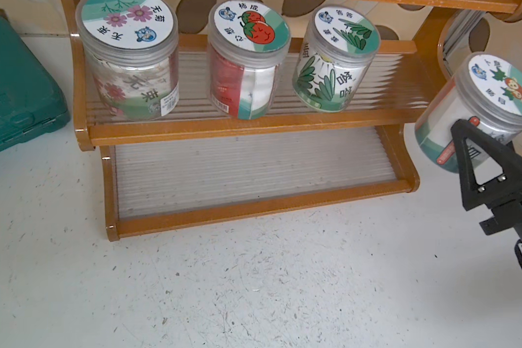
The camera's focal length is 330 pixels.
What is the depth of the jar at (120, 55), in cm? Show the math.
Actual size: about 8.2 cm
Opposite edges: (86, 63), (178, 42)
Size in pixels = sqrt((178 - 86)^2 + (63 - 42)^2) = 94 px
Distance = focal length * actual size / size in pixels = 330 * 8.2 / 94 = 28.8 cm
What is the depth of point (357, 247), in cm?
51.9
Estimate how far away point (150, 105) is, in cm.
33.9
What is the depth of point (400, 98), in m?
0.48
